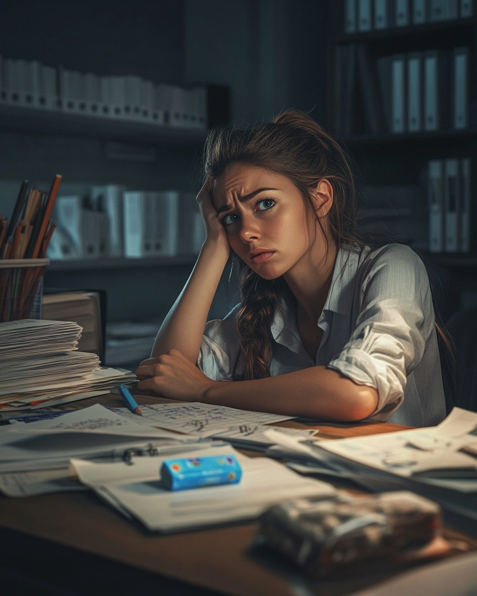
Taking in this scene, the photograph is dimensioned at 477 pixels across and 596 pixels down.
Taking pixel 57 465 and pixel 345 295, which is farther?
pixel 345 295

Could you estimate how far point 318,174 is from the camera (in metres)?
1.45

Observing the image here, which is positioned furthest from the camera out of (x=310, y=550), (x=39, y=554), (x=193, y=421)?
(x=193, y=421)

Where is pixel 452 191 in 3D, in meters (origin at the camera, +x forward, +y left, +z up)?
(2.59, -0.83, 0.41)

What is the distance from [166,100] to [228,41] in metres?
0.65

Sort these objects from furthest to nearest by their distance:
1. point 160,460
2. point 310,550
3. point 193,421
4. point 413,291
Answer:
1. point 413,291
2. point 193,421
3. point 160,460
4. point 310,550

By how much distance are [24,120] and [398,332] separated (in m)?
1.86

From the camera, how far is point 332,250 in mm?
1467

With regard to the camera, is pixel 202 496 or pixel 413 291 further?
pixel 413 291

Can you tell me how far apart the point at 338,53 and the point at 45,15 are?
3.97 ft

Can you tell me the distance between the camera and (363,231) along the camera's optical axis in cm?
153

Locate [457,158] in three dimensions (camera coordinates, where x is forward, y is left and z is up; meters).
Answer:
(2.71, -0.90, 0.57)

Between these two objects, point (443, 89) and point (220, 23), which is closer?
point (443, 89)

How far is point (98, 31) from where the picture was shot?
9.55ft

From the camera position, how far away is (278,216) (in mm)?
1347

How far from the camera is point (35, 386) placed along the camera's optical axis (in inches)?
44.0

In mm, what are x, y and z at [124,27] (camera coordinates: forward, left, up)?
(3029, 520, 1236)

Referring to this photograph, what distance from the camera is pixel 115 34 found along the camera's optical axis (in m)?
2.98

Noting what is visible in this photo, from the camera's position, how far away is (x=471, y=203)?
256 cm

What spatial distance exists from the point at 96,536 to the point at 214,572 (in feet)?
0.40

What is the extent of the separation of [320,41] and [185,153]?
870 mm

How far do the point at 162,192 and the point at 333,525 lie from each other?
8.11 ft

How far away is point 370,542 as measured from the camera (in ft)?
1.51
